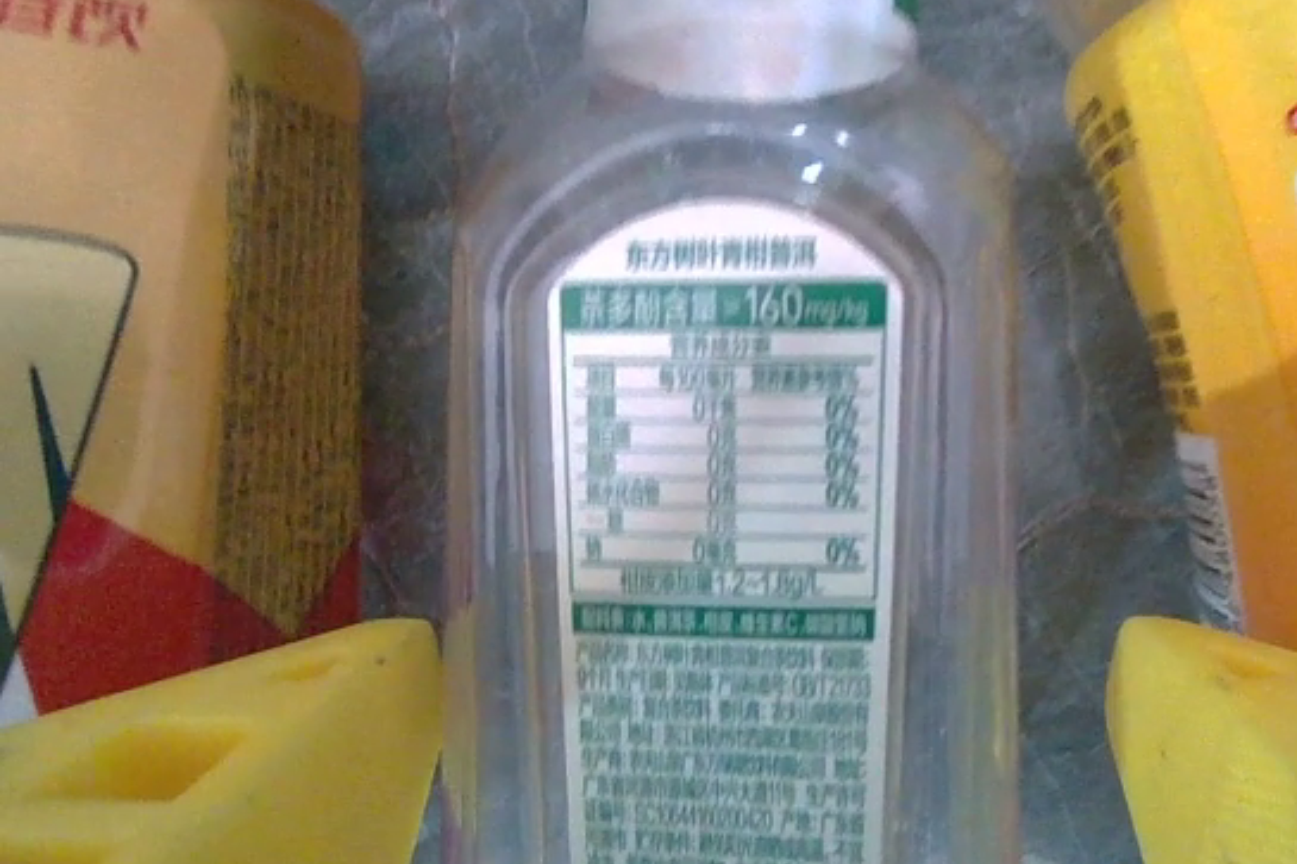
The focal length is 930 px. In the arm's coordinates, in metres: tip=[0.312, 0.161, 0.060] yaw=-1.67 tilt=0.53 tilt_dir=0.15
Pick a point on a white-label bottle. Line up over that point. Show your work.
White-label bottle: at (727, 534)
Going straight down, the gripper lands at: (774, 661)
Offset right in the picture ≈ -0.002 m
Offset up in the picture ≈ 0.015 m
Picture right, in the arm's axes = (cos(yaw), sin(yaw)) = (cos(-1.67), sin(-1.67)) = (-0.099, -0.995)
Picture up, in the arm's axes = (-sin(yaw), cos(yaw)) = (0.995, -0.099)
Move = offset right × picture right + offset up × picture up = -0.002 × (-0.099, -0.995) + 0.015 × (0.995, -0.099) = (0.015, 0.001) m
New position = tip + move = (0.312, 0.161) + (0.015, 0.001) = (0.327, 0.162) m
Length of the move = √(0.015² + 0.001²) = 0.015 m
Already lined up (within 0.02 m)? 0.015 < 0.02, so yes
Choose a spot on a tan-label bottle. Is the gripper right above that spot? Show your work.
Tan-label bottle: at (167, 296)
Going straight down, the gripper lands at: (774, 661)
Offset right in the picture ≈ -0.063 m
Offset up in the picture ≈ 0.038 m
Picture right, in the arm's axes = (cos(yaw), sin(yaw)) = (cos(-1.67), sin(-1.67)) = (-0.099, -0.995)
Picture up, in the arm's axes = (-sin(yaw), cos(yaw)) = (0.995, -0.099)
Move = offset right × picture right + offset up × picture up = -0.063 × (-0.099, -0.995) + 0.038 × (0.995, -0.099) = (0.044, 0.059) m
New position = tip + move = (0.312, 0.161) + (0.044, 0.059) = (0.356, 0.220) m
Length of the move = √(0.044² + 0.059²) = 0.074 m
Lined up (within 0.02 m)? 0.074 ≥ 0.02, so no
